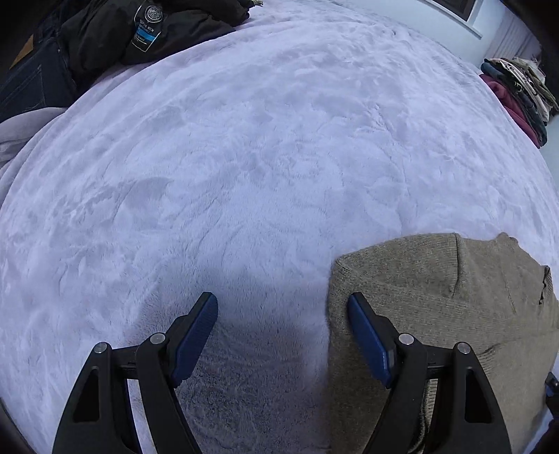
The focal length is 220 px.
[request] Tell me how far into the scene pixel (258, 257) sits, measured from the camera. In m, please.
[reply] 0.116
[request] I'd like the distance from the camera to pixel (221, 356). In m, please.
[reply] 0.096
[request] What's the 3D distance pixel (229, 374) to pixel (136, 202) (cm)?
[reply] 12.6
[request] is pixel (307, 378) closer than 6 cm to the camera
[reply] no
